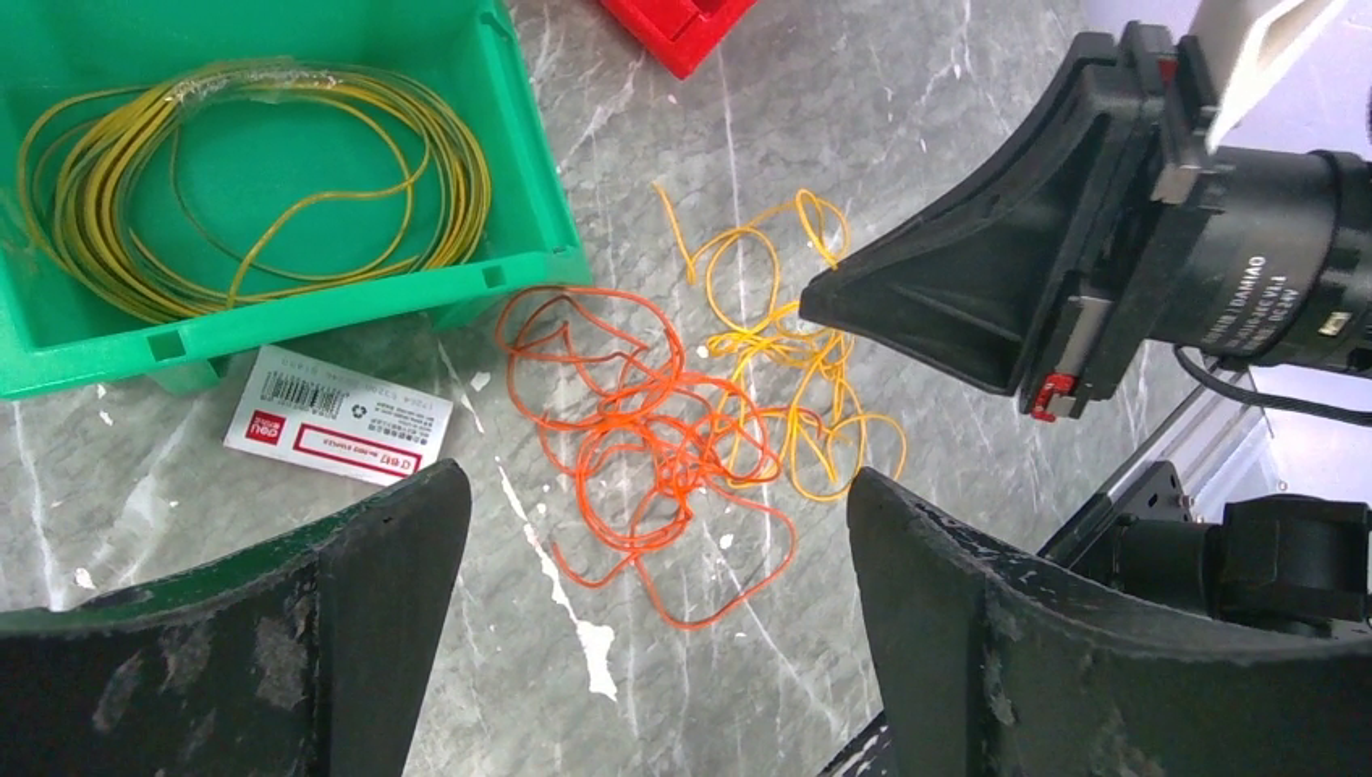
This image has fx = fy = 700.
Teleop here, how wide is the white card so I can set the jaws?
36 millimeters
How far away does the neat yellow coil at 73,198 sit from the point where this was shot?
218 millimeters
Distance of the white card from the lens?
249 millimeters
